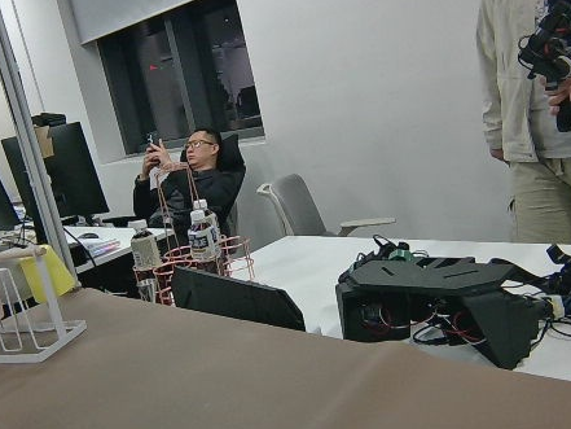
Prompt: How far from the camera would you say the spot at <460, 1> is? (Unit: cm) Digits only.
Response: 252.9

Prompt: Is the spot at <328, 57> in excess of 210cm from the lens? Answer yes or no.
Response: Yes.

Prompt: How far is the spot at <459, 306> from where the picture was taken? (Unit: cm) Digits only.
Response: 91.6

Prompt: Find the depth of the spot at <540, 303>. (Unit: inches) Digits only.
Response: 35.5

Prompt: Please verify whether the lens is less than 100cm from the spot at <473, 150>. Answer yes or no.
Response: No.

